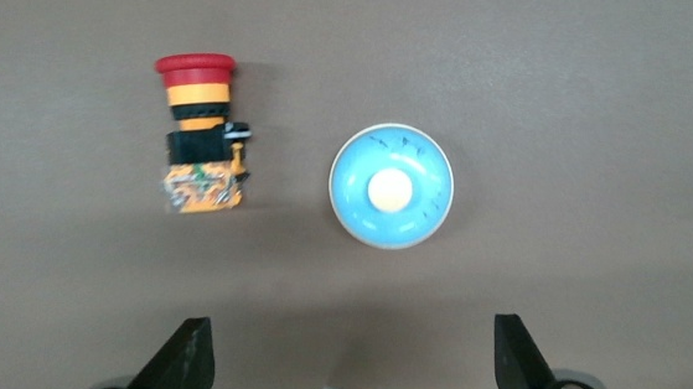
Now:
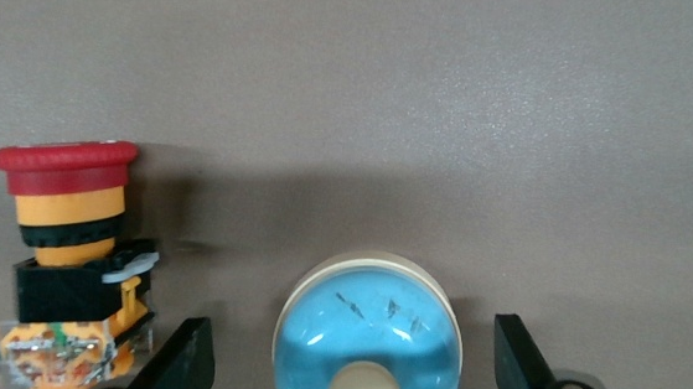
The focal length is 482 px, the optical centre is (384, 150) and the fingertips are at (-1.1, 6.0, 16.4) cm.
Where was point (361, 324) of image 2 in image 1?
[387, 150]
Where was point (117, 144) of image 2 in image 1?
[223, 55]
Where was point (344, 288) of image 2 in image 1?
[375, 133]
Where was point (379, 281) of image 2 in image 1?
[398, 130]
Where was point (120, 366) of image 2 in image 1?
[235, 196]
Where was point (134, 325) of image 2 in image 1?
[240, 174]
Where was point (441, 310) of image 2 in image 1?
[438, 148]
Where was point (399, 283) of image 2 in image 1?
[411, 133]
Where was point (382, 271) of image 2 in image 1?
[399, 127]
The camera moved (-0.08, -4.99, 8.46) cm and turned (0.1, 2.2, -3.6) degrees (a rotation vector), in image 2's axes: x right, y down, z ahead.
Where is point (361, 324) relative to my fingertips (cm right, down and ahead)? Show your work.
Same point in image 1: (387, 150)
Lens distortion: small
Without the rotation = (387, 150) rotated by (-0.1, -2.2, 3.6) degrees = (368, 150)
Disparity in y = 150 − 324 = -174 px
Pixels from centre = 150 − 150 = 0 px
Depth = (focal length × move down − pixels from centre × move ahead) ÷ disparity = (482 × (-4.99) − 0 × 8.46) ÷ (-174) = (-2405.18 − 0) ÷ (-174) = -2405.18 ÷ (-174) = 13.8 cm
Right of the camera = (x − centre x) × depth ÷ focal length = (361 − 384) × 13.8 ÷ 482 = -0.7 cm
Down from the camera = (y − centre y) × depth ÷ focal length = (324 − 150) × 13.8 ÷ 482 = 5.0 cm
From the fingertips = (right, down, depth) − fingertips = (-0.7, 5.0, 13.8) − (-1.1, 6.0, 16.4) = (0.4, -1.0, -2.6) cm
Between the fingers? maybe
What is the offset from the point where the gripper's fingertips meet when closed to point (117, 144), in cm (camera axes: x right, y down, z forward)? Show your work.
Same point in image 1: (223, 55)
Lens distortion: small
Without the rotation = (223, 55) rotated by (-0.1, -2.2, 3.6) degrees = (209, 44)
Disparity in y = 44 − 144 = -100 px
Pixels from centre = 44 − 150 = -106 px
Depth = (focal length × move down − pixels from centre × move ahead) ÷ disparity = (482 × (-4.99) − (-106) × 8.46) ÷ (-100) = (-2405.18 − (-896.76)) ÷ (-100) = -1508.42 ÷ (-100) = 15.1 cm
Right of the camera = (x − centre x) × depth ÷ focal length = (117 − 384) × 15.1 ÷ 482 = -8.4 cm
Down from the camera = (y − centre y) × depth ÷ focal length = (144 − 150) × 15.1 ÷ 482 = -0.2 cm
From the fingertips = (right, down, depth) − fingertips = (-8.4, -0.2, 15.1) − (-1.1, 6.0, 16.4) = (-7.3, -6.2, -1.3) cm
Between the fingers? no
